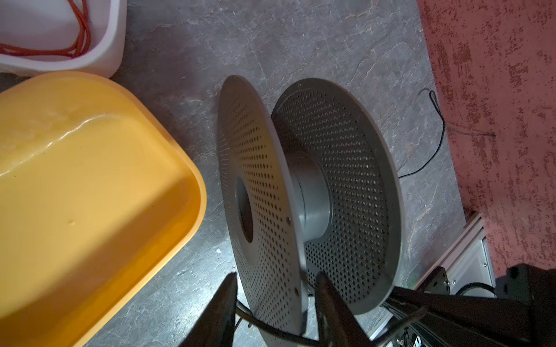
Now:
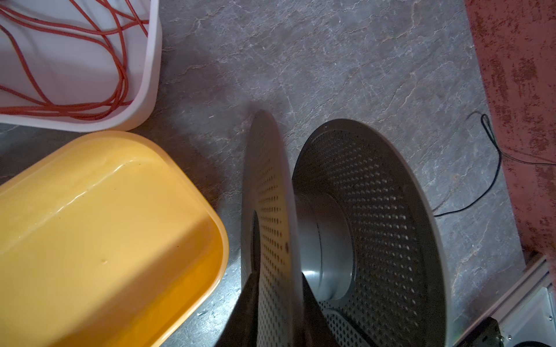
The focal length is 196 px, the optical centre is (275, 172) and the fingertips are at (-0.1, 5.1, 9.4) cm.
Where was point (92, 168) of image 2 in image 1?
[55, 120]
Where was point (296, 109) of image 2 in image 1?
[268, 75]
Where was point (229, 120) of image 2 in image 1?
[201, 82]
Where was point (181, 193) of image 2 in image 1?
[155, 152]
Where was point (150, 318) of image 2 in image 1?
[125, 276]
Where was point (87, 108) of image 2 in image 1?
[43, 53]
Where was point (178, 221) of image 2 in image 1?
[153, 180]
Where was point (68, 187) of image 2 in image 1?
[26, 139]
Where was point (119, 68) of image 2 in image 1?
[79, 17]
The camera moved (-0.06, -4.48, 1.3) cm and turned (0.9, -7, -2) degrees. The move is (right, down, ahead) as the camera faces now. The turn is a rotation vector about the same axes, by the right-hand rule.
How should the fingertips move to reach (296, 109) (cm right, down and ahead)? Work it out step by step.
Same point in image 1: (268, 75)
Lens distortion: small, but non-square pixels can throw off triangulation
Depth by eye ≈ 27.6 cm
Right of the camera ≈ 2.9 cm
Down from the camera ≈ -8.3 cm
Offset = (right, down, depth) − fingertips = (2.9, -8.3, 27.6) − (-0.1, 5.1, 9.4) = (3.0, -13.4, 18.2) cm
Between the fingers? no
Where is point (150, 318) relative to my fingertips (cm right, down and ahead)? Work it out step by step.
Same point in image 1: (125, 276)
Lens distortion: small
With the camera's turn undone = (125, 276) rotated by (-0.9, 7, 2) degrees = (156, 267)
Disparity in y = 267 − 318 = -51 px
Pixels from centre = 267 − 172 = 95 px
Depth = (focal length × move down − pixels from centre × move ahead) ÷ disparity = (196 × (-4.48) − 95 × 1.3) ÷ (-51) = (-878.08 − 123.5) ÷ (-51) = -1001.58 ÷ (-51) = 19.6 cm
Right of the camera ≈ -12.6 cm
Down from the camera ≈ 13.7 cm
Offset = (right, down, depth) − fingertips = (-12.6, 13.7, 19.6) − (-0.1, 5.1, 9.4) = (-12.5, 8.6, 10.2) cm
Between the fingers? no
